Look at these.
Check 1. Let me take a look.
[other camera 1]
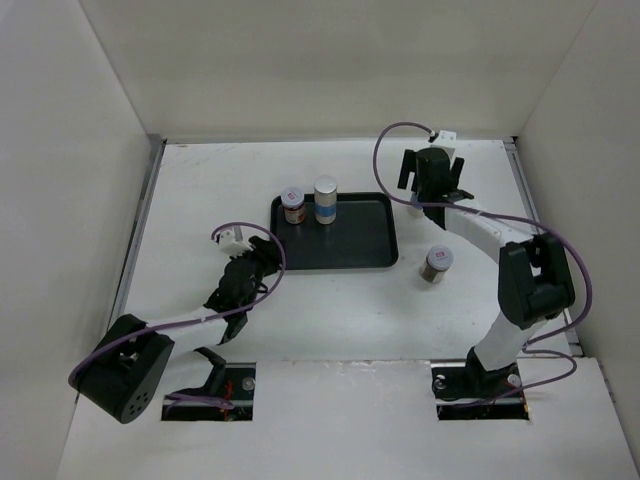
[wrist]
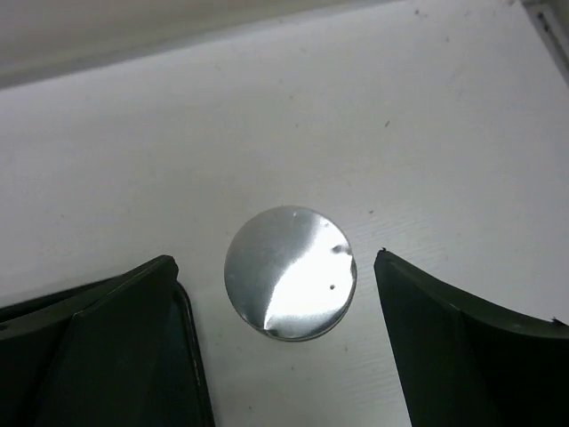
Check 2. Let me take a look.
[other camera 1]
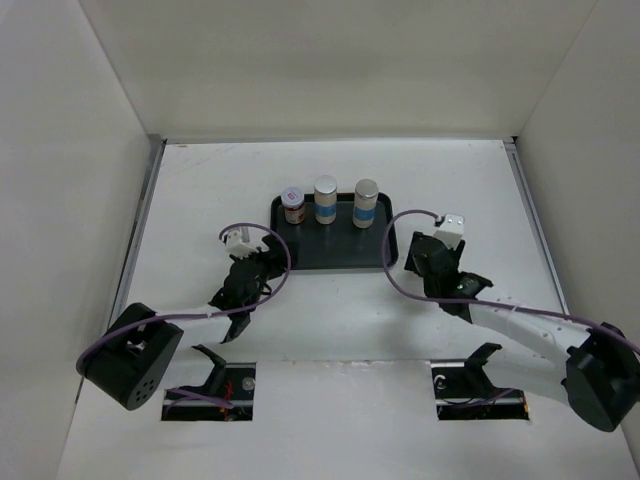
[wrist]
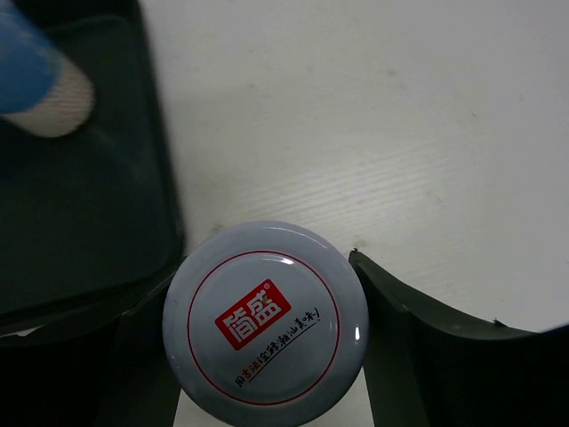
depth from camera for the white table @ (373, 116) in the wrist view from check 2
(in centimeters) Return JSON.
{"answer_cm": 25.1}
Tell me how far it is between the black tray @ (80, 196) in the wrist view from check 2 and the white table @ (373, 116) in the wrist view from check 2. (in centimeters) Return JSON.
{"answer_cm": 21.7}
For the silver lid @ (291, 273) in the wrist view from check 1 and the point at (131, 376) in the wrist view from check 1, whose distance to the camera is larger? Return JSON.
{"answer": "silver lid @ (291, 273) in the wrist view from check 1"}
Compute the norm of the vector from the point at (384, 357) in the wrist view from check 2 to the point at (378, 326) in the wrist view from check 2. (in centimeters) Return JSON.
{"answer_cm": 0.8}
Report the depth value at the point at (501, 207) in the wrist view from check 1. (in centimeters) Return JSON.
{"answer_cm": 31.8}
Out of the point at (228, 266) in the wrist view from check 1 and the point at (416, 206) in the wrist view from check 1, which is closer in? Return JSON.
{"answer": "point at (228, 266) in the wrist view from check 1"}
